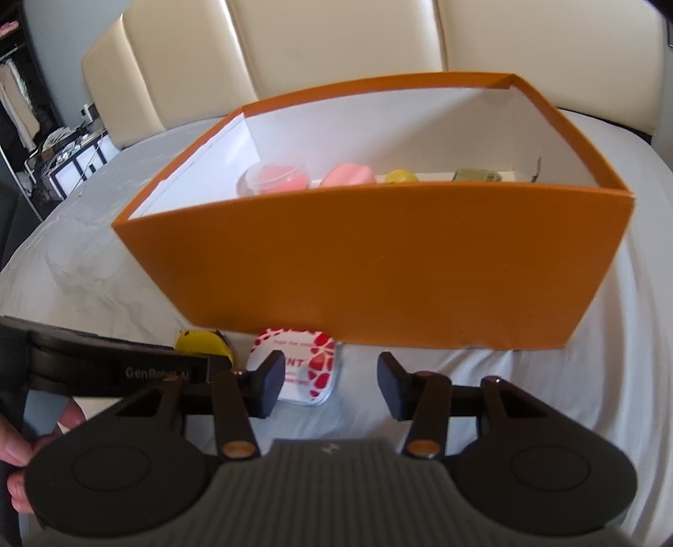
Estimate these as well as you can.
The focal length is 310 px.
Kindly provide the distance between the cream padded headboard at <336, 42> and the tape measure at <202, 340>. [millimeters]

607

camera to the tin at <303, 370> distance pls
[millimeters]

178

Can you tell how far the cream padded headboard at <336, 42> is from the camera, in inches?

19.3

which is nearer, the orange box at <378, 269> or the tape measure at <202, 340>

orange box

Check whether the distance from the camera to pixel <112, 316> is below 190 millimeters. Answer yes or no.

No.

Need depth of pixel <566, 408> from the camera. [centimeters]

13.1

